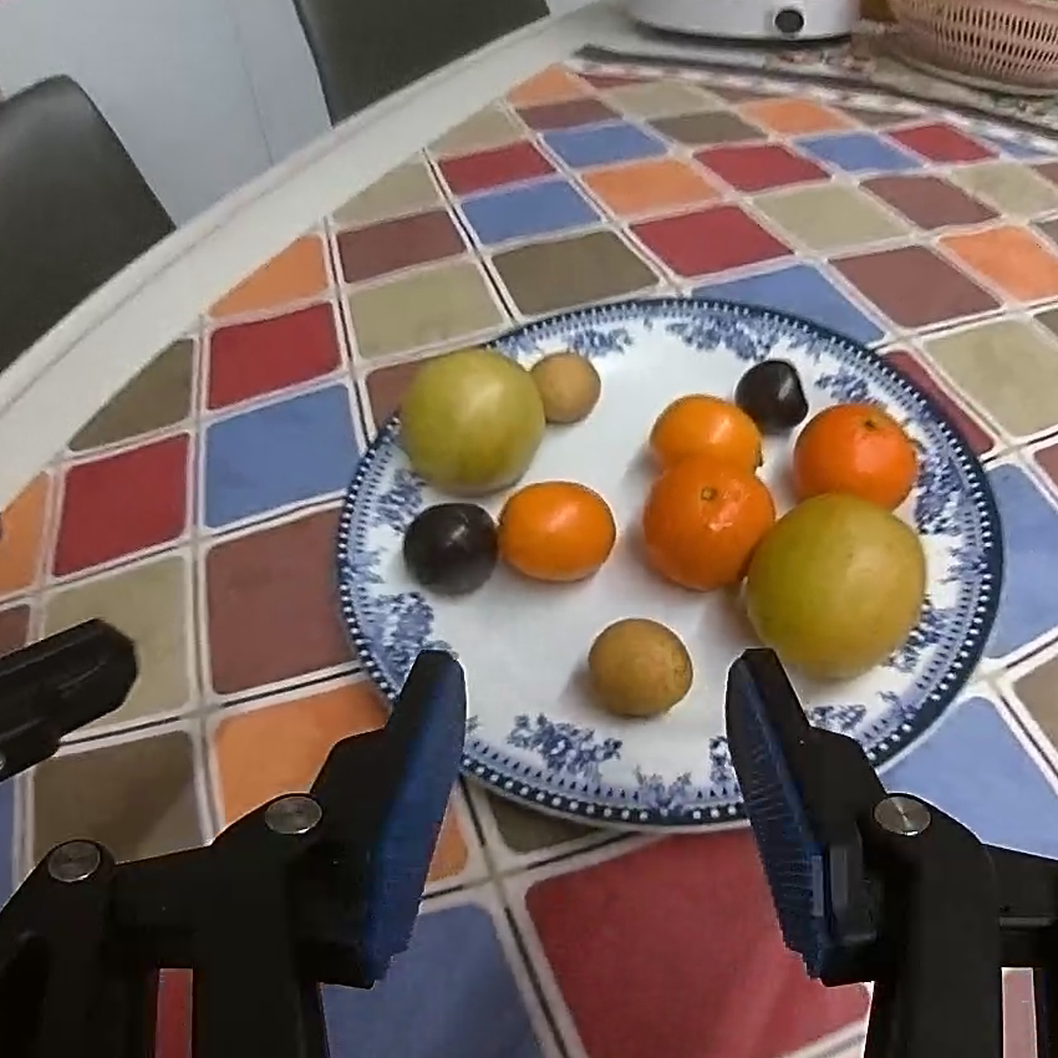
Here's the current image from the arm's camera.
The width of the small speckled brown fruit at (x=642, y=671) is 2.7cm.
The real-world distance between the small speckled brown fruit at (x=642, y=671) and the blue-and-white plate at (x=545, y=744) is approximately 3.2cm.
The camera sees the blue-and-white plate at a depth of 19.2cm.
